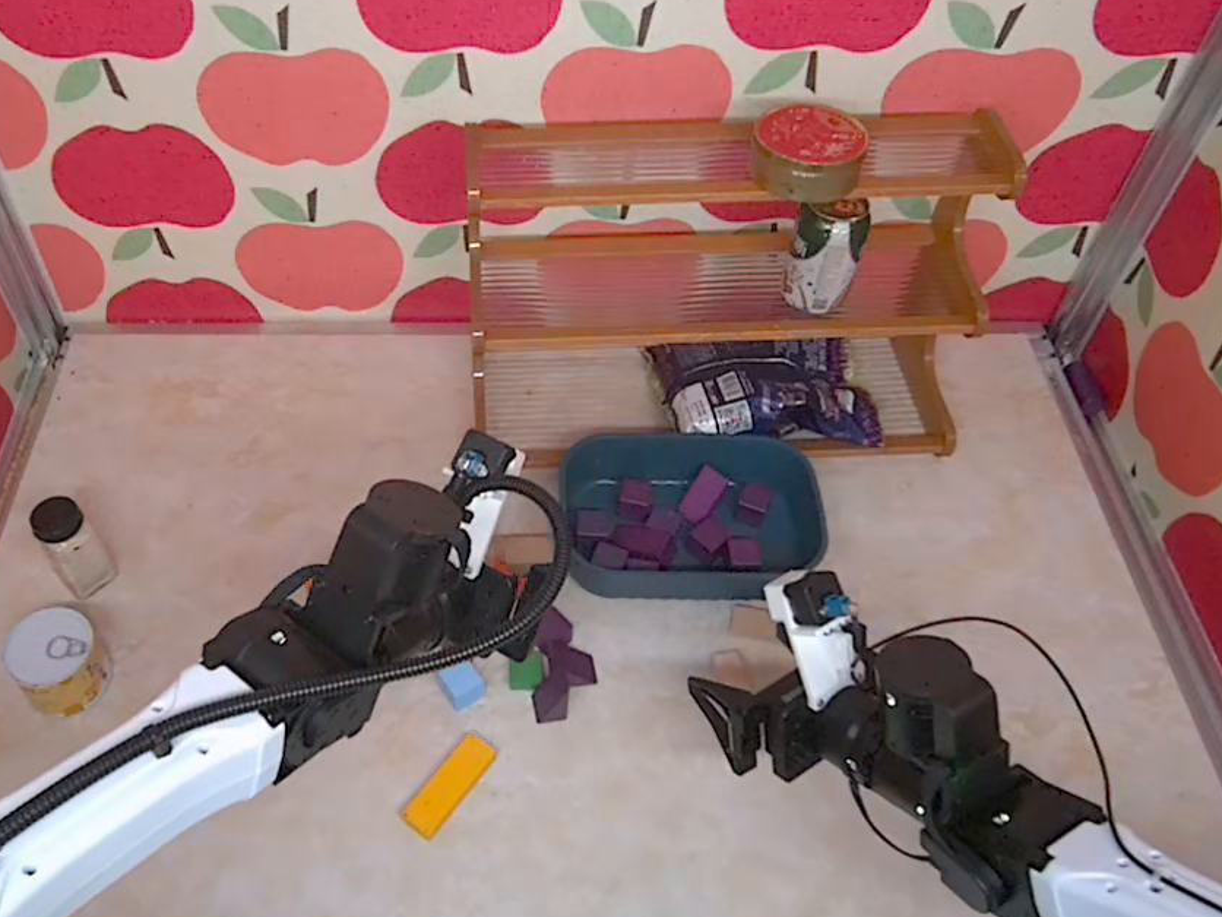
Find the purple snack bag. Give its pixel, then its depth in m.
(708, 388), 1.086 m
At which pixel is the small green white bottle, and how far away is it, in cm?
(828, 243), 96.0 cm
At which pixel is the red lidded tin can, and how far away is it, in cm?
(816, 152), 90.5 cm
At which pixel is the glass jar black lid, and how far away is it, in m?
(60, 522), 0.944 m
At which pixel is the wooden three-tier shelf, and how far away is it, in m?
(630, 281), 1.211 m
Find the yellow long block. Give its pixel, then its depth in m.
(464, 768), 0.903 m
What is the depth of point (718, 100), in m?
1.065
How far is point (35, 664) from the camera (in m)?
0.904
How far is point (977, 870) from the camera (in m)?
0.628
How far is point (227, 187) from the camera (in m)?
1.130
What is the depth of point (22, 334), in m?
1.239
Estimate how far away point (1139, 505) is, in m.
1.133
